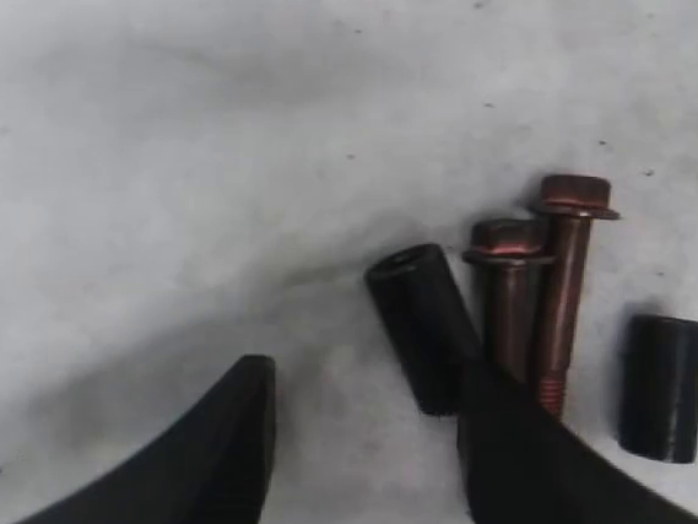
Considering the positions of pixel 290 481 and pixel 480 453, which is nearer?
pixel 480 453

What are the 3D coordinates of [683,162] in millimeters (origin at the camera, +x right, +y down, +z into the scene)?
(91, -27, 162)

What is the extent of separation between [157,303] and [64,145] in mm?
35

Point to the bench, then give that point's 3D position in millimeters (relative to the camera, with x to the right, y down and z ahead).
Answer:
(155, 118), at (-39, -29, 123)

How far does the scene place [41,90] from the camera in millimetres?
117

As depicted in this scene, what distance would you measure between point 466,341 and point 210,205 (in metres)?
0.062

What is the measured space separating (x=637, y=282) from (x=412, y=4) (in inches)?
3.63

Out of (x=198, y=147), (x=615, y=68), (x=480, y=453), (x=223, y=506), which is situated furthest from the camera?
(x=615, y=68)

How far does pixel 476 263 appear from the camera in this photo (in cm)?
13.4

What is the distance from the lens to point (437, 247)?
0.132 m

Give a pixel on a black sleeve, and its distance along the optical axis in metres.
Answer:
[423, 327], 0.128 metres

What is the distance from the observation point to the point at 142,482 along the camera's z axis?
7.4cm

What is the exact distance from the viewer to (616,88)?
0.508ft

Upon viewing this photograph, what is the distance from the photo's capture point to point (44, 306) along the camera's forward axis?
4.69 inches

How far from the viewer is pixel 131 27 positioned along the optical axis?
12.1 cm

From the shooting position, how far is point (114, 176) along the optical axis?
4.77 inches

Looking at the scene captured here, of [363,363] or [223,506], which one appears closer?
[223,506]

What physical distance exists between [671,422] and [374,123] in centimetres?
10.1

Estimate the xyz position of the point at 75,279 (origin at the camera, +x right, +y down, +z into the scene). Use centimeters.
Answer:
(-5.3, 0.3, 12.0)
